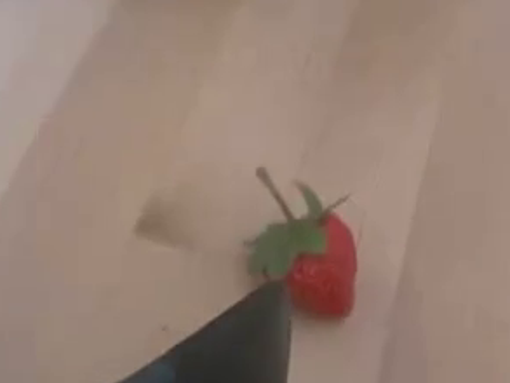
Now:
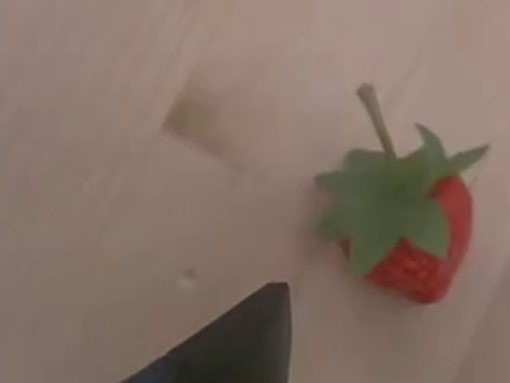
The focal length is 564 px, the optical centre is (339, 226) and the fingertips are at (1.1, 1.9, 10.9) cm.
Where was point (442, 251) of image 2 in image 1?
[334, 264]
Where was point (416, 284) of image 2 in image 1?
[323, 295]
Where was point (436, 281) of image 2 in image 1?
[341, 297]
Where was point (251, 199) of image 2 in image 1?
[201, 267]
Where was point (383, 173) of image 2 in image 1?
[287, 228]
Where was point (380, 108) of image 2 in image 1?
[271, 178]
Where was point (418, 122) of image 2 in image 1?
[297, 181]
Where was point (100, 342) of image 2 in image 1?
out of view
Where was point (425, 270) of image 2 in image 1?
[328, 284]
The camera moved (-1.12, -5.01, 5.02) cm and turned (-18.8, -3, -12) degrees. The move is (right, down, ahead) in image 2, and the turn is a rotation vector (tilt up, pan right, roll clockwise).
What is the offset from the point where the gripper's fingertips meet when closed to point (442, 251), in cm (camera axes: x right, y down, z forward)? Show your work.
Same point in image 1: (334, 264)
Lens distortion: small
Without the rotation = (334, 264) rotated by (18.8, 3, 12) degrees = (376, 78)
Disparity in y = 78 - 251 = -173 px
Pixels from centre = 78 - 226 = -148 px
Depth = (focal length * move down - pixels from centre * move ahead) / disparity = (564 * (-5.01) - (-148) * 5.02) / (-173) = (-2825.64 - (-742.96)) / (-173) = -2082.68 / (-173) = 12.0 cm
Right of the camera = (x - centre x) * depth / focal length = (442 - 339) * 12.0 / 564 = 2.2 cm
Down from the camera = (y - centre y) * depth / focal length = (251 - 226) * 12.0 / 564 = 0.5 cm
Offset = (right, down, depth) - fingertips = (2.2, 0.5, 12.0) - (1.1, 1.9, 10.9) = (1.1, -1.4, 1.1) cm
Between the fingers? no
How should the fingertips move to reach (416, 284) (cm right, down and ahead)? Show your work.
Same point in image 1: (323, 295)
Lens distortion: small
Without the rotation = (323, 295) rotated by (18.8, 3, 12) degrees = (358, 107)
Disparity in y = 107 - 284 = -177 px
Pixels from centre = 107 - 226 = -119 px
Depth = (focal length * move down - pixels from centre * move ahead) / disparity = (564 * (-5.01) - (-119) * 5.02) / (-177) = (-2825.64 - (-597.38)) / (-177) = -2228.26 / (-177) = 12.6 cm
Right of the camera = (x - centre x) * depth / focal length = (416 - 339) * 12.6 / 564 = 1.7 cm
Down from the camera = (y - centre y) * depth / focal length = (284 - 226) * 12.6 / 564 = 1.3 cm
Offset = (right, down, depth) - fingertips = (1.7, 1.3, 12.6) - (1.1, 1.9, 10.9) = (0.6, -0.6, 1.7) cm
Between the fingers? no
